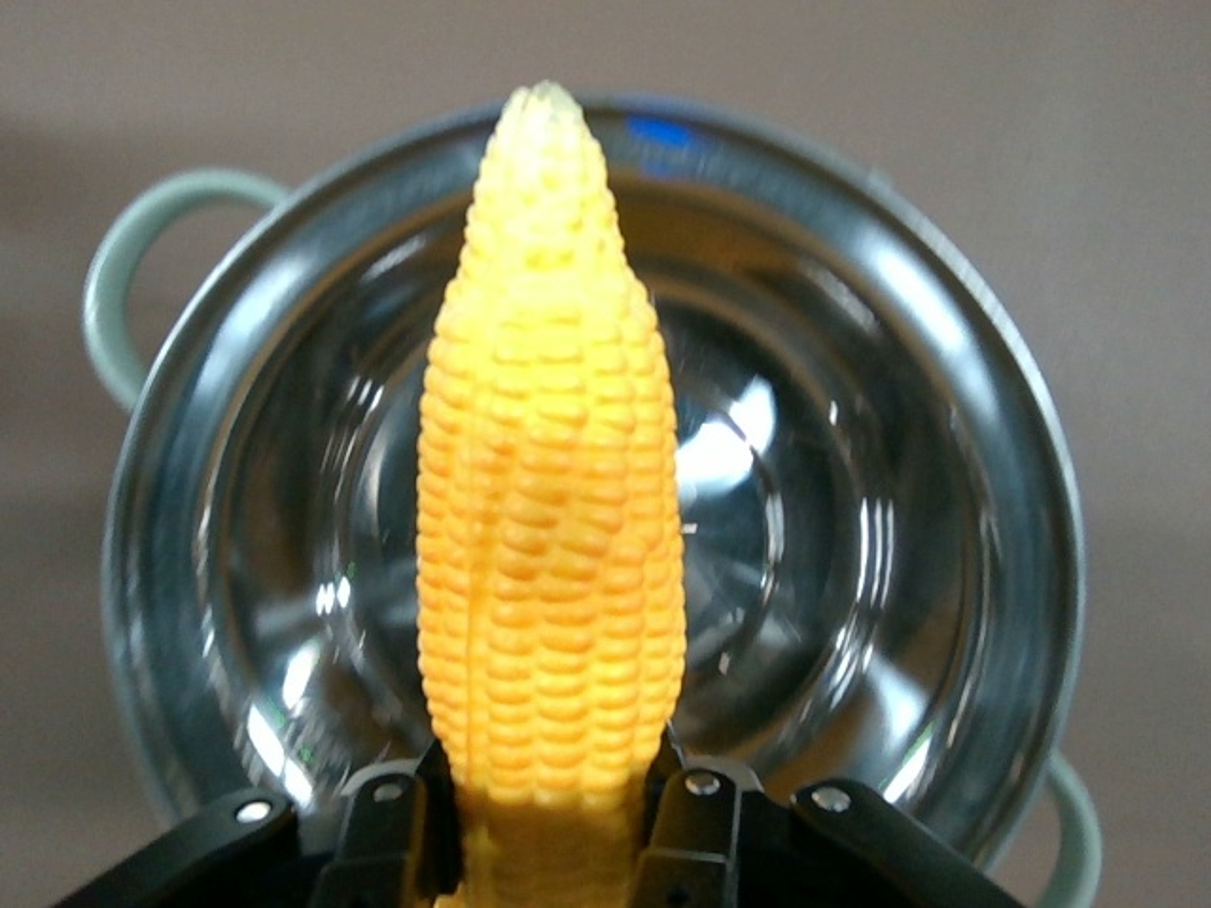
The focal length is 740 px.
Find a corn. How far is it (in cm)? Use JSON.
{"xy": [549, 524], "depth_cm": 11.1}
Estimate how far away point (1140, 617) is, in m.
0.309
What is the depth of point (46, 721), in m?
0.319
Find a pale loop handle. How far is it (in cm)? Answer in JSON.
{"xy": [1079, 861], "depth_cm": 18.6}
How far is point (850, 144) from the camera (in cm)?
30.4
